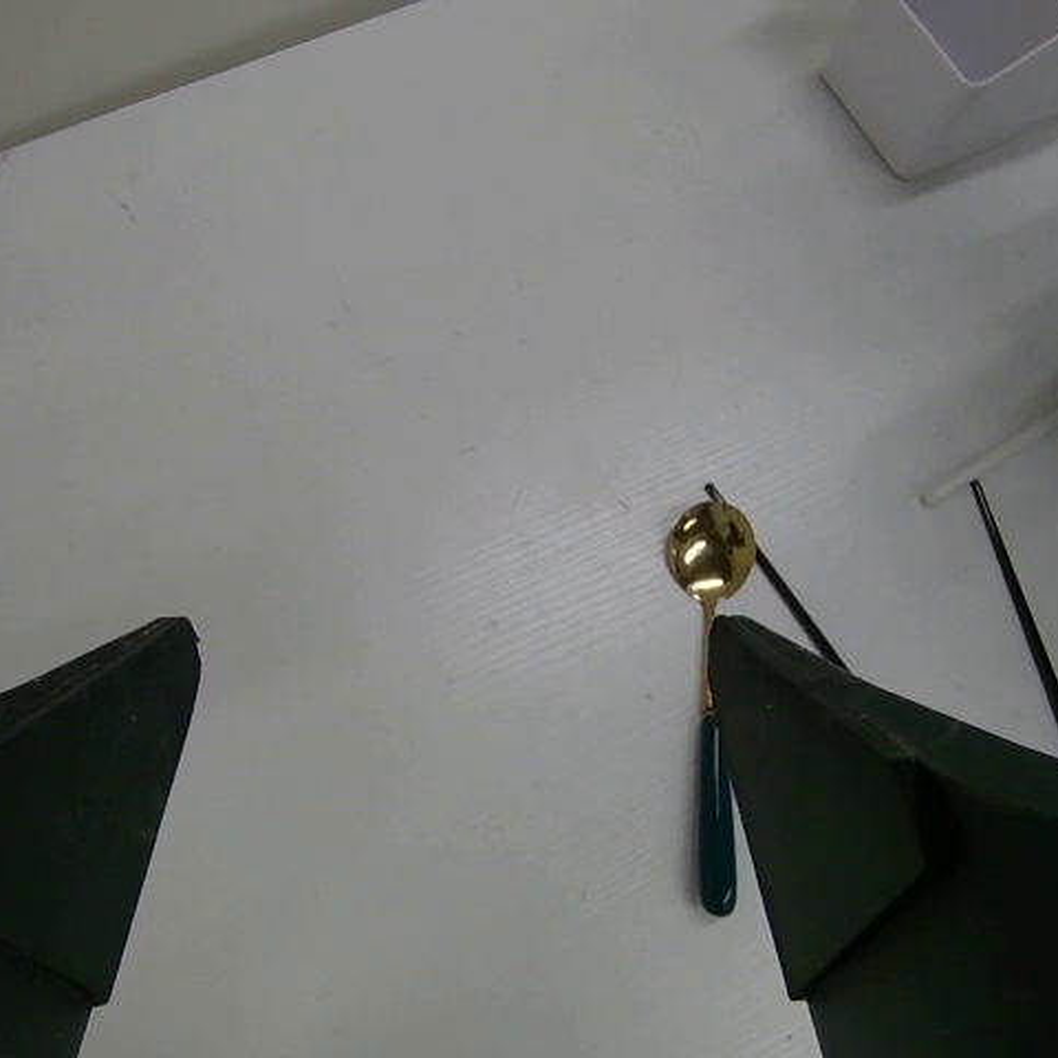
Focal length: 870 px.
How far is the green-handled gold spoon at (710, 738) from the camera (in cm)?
39.0
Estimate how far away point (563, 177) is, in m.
0.480
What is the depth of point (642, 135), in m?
0.490
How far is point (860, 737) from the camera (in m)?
0.091
